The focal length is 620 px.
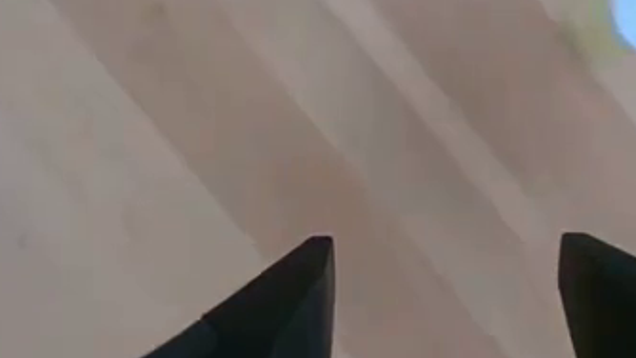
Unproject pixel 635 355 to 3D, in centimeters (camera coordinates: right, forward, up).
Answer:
(4.2, 7.7, -2.3)

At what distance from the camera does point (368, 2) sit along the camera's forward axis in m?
0.225

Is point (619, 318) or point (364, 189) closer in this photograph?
point (619, 318)

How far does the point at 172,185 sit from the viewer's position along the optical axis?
251 mm

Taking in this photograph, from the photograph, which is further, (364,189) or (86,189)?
(86,189)

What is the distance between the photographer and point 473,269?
234 mm

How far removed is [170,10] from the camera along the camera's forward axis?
0.240 metres

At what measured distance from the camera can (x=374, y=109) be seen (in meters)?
0.231

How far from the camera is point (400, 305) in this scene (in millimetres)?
242

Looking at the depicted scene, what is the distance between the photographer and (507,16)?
217 mm

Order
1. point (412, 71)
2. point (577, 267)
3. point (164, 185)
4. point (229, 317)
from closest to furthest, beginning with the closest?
point (229, 317) < point (577, 267) < point (412, 71) < point (164, 185)

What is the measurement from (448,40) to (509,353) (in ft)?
0.407

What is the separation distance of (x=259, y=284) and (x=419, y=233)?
158mm

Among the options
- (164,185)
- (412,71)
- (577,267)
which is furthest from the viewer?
(164,185)

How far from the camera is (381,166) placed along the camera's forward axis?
9.22 inches

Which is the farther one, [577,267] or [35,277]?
[35,277]

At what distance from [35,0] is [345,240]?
0.152 meters

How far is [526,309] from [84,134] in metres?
0.187

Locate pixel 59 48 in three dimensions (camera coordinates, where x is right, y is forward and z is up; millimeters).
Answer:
(-99, 250, 51)

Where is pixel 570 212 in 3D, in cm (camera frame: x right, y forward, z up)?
(9.6, 22.4, -1.3)

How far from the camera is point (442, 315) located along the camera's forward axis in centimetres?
23.9

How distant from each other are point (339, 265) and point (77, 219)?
0.108 m

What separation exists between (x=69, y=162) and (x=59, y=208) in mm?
19
